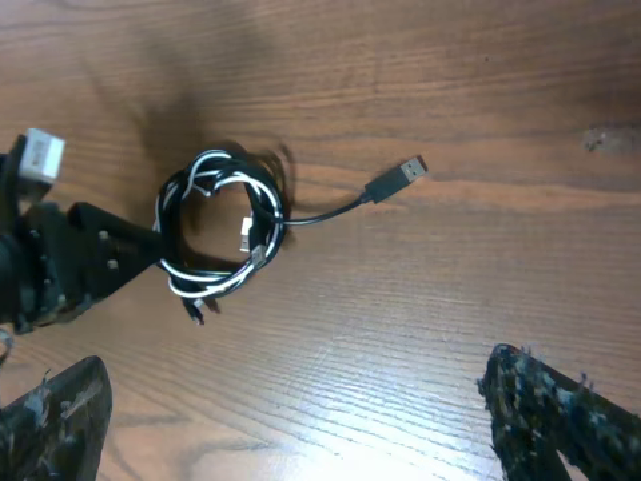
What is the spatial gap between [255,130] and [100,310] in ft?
0.76

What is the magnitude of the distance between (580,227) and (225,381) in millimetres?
268

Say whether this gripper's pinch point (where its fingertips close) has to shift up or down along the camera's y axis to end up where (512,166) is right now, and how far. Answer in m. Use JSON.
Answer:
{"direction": "up", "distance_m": 0.080}

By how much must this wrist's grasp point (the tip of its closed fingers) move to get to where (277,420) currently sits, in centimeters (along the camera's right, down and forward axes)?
(-2.5, 9.9, 22.6)

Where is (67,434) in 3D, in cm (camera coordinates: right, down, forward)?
(-4.7, 3.6, 7.7)

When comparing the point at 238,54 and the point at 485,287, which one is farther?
the point at 238,54

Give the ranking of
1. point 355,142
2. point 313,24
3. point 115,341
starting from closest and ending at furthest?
point 355,142 → point 313,24 → point 115,341

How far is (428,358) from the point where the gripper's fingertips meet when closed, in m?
0.21

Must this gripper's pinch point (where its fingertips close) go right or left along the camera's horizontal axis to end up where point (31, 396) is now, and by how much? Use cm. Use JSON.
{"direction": "left", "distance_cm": 4.2}

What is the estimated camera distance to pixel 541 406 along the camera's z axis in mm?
79

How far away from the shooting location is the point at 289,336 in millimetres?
323

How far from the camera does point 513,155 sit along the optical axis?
274mm

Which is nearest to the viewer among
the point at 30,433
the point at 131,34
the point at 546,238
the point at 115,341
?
the point at 30,433

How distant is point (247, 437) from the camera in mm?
329

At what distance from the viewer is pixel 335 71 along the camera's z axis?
12.86 inches

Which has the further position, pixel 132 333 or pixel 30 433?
pixel 132 333

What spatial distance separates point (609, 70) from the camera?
0.845 feet

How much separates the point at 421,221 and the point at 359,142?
0.07m

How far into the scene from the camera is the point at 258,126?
35.0 centimetres

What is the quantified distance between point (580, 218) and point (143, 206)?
1.123 ft

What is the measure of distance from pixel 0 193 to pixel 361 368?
0.879 ft

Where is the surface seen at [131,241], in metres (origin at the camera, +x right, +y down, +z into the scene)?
(-0.136, 0.001, 0.301)

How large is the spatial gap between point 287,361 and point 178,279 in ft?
0.37

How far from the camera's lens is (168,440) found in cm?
36.0

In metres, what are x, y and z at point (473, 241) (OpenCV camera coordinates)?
(0.095, 0.000, 0.278)

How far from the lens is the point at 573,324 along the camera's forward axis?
0.25 m

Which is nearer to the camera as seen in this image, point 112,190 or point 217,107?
point 217,107
